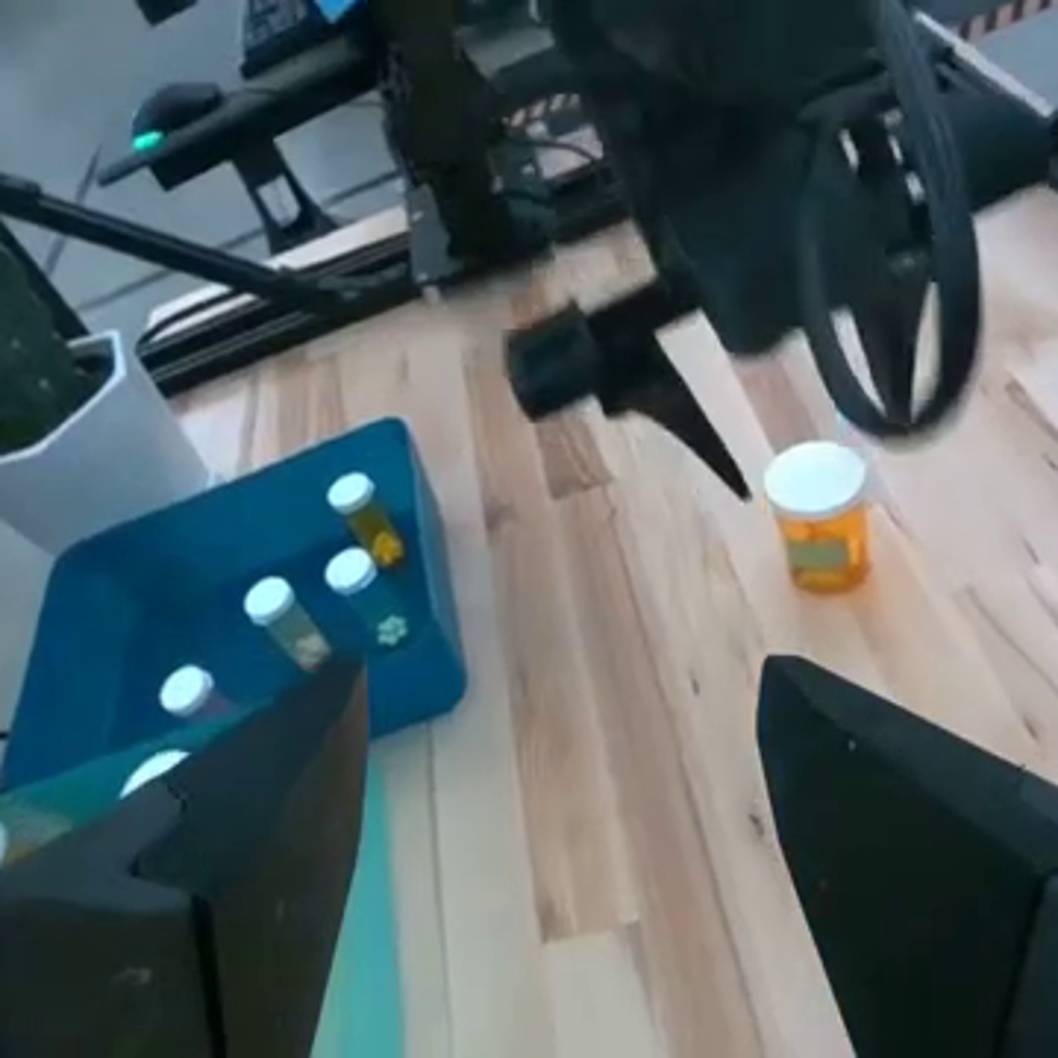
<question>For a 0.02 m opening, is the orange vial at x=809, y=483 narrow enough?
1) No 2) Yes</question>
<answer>1</answer>
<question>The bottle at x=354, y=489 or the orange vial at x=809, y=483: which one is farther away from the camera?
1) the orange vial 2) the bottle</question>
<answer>2</answer>
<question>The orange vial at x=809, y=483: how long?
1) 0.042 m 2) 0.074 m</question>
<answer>2</answer>
